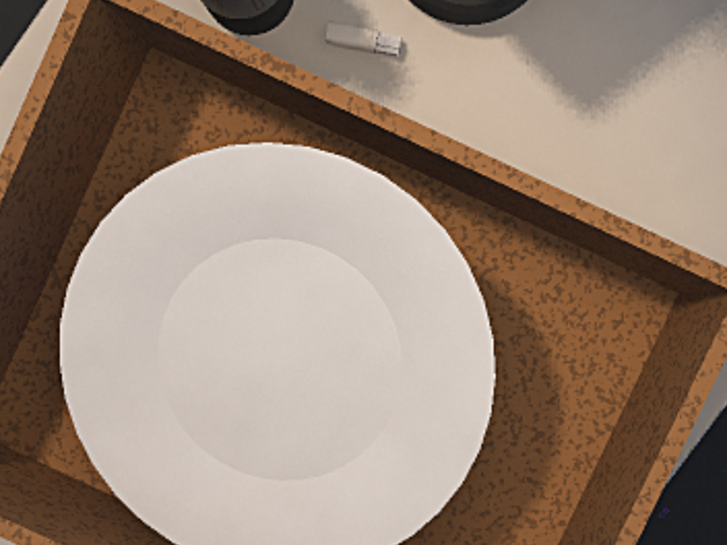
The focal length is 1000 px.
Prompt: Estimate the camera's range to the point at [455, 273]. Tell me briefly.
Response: Maybe 52.4 cm.

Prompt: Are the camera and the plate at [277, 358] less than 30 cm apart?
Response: No.

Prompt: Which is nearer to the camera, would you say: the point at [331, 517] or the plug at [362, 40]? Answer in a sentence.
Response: The point at [331, 517] sits closer.

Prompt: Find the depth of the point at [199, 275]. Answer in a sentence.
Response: That's 55.9 cm.

